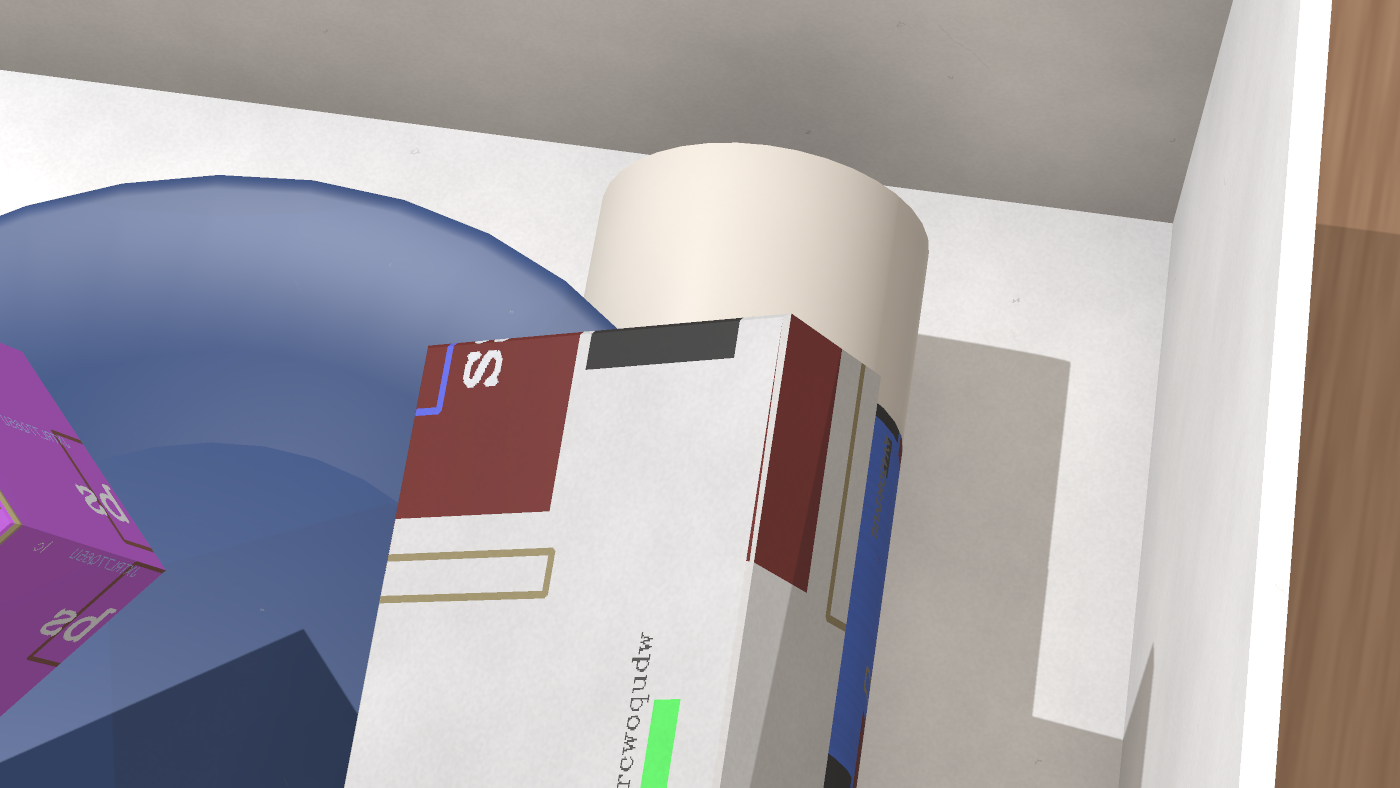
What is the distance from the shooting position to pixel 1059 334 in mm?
595

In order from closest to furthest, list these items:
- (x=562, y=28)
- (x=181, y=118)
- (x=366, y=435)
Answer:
(x=366, y=435)
(x=562, y=28)
(x=181, y=118)

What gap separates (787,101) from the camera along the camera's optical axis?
23.17 inches

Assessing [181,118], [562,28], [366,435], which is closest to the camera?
[366,435]

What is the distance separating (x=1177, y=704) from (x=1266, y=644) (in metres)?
0.08

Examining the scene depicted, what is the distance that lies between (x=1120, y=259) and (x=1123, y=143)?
2.8cm

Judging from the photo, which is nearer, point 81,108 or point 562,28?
point 562,28

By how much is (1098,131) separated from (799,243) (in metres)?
0.08

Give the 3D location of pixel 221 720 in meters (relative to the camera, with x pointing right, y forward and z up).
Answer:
(-0.078, 0.511, -0.053)

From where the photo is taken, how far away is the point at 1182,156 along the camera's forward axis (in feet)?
1.92

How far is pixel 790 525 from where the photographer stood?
45.2 cm

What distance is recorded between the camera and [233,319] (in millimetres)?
543

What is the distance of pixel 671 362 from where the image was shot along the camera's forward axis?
464 mm

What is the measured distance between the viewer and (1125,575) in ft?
1.88

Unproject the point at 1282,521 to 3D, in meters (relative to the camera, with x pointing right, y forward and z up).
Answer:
(0.073, 0.394, -0.016)

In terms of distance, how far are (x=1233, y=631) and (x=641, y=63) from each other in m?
0.21

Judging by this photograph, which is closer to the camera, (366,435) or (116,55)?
(366,435)

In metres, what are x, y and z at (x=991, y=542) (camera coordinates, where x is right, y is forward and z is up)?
(0.053, 0.576, -0.027)

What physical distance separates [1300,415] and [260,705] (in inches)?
7.52

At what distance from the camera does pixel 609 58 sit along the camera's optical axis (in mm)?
585

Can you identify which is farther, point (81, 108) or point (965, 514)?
point (81, 108)

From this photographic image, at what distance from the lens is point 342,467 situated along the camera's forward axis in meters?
0.53

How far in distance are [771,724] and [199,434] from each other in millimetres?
141
